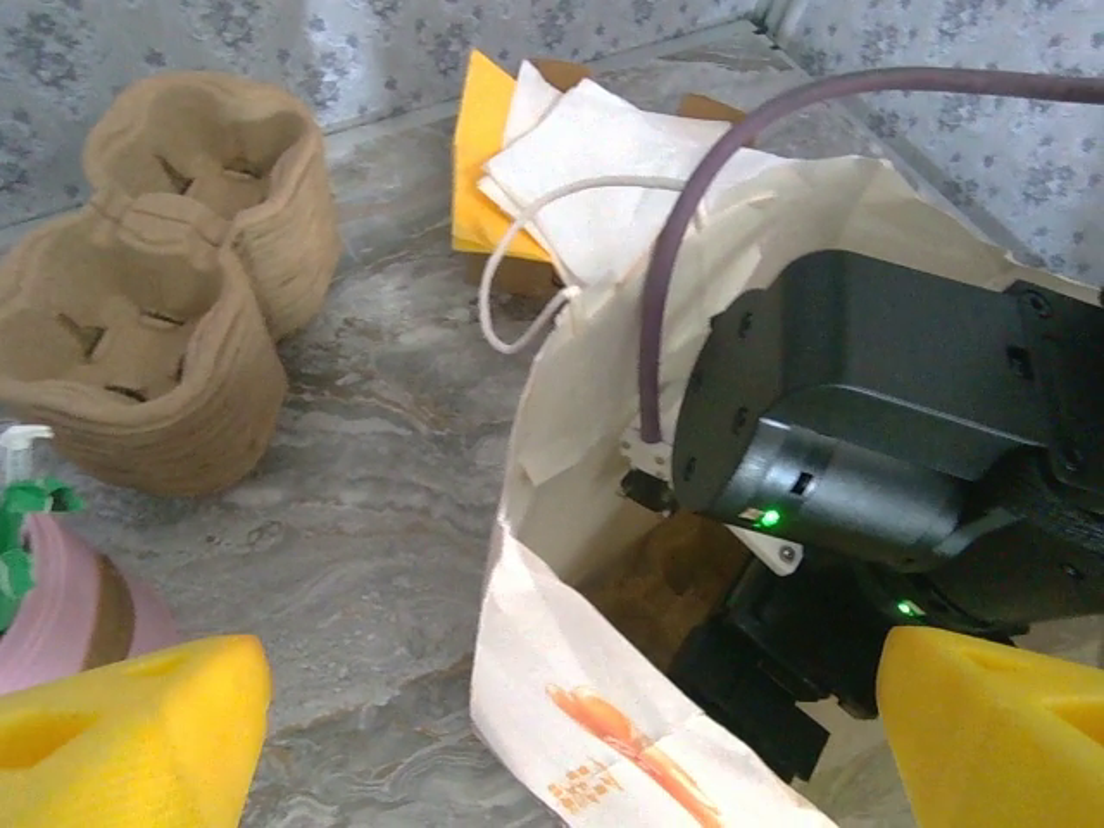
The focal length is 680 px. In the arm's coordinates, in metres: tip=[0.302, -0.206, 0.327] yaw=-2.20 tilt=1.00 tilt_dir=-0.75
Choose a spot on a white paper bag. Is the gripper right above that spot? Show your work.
White paper bag: at (652, 751)
Going straight down, the gripper lands at: (465, 784)
Gap right in the image ≈ 0.035 m
Gap up in the image ≈ -0.003 m
Image right, in the arm's axes = (cos(yaw), sin(yaw)) = (cos(-2.20), sin(-2.20)) = (-0.589, -0.808)
Image up, in the arm's axes = (-sin(yaw), cos(yaw)) = (0.808, -0.589)
Move = gap right * image right + gap up * image up = 0.035 * (-0.589, -0.808) + (-0.003) * (0.808, -0.589) = (-0.023, -0.027) m
Goal = tip + move = (0.302, -0.206) + (-0.023, -0.027) = (0.279, -0.233) m
Distance to move = sqrt((-0.023)^2 + (-0.027)^2) = 0.035 m
Lined up (within 0.02 m)? 0.035 >= 0.02, so no
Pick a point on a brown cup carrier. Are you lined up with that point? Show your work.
Brown cup carrier: at (228, 150)
Going straight down, the gripper lands at: (465, 784)
Gap right in the image ≈ -0.167 m
Gap up in the image ≈ 0.318 m
Image right, in the arm's axes = (cos(yaw), sin(yaw)) = (cos(-2.20), sin(-2.20)) = (-0.589, -0.808)
Image up, in the arm's axes = (-sin(yaw), cos(yaw)) = (0.808, -0.589)
Move = gap right * image right + gap up * image up = -0.167 * (-0.589, -0.808) + 0.318 * (0.808, -0.589) = (0.355, -0.052) m
Goal = tip + move = (0.302, -0.206) + (0.355, -0.052) = (0.657, -0.258) m
Distance to move = sqrt(0.355^2 + (-0.052)^2) = 0.359 m
Lined up (within 0.02 m)? 0.359 >= 0.02, so no
